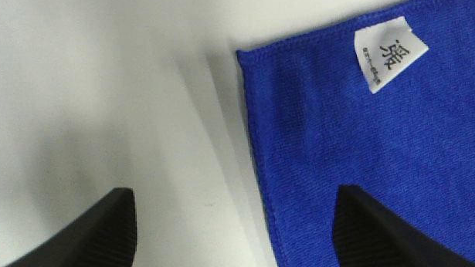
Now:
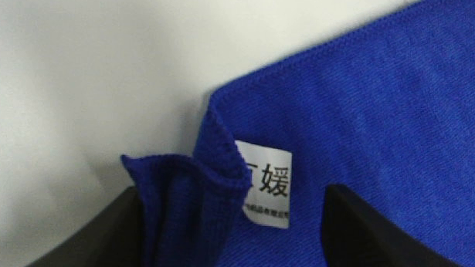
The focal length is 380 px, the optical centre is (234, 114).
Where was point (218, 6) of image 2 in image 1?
out of view
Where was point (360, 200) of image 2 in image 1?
on the gripper
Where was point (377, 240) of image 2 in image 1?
on the gripper
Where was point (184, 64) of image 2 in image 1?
out of view
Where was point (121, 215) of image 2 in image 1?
on the gripper
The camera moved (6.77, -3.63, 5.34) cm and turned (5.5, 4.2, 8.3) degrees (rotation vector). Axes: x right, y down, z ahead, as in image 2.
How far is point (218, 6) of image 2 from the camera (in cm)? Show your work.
In image 1: out of view, so can't triangulate
Depth: about 13.0 cm
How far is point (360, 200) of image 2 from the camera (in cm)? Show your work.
In image 1: it moves with the camera, so can't triangulate
Depth: about 10.6 cm
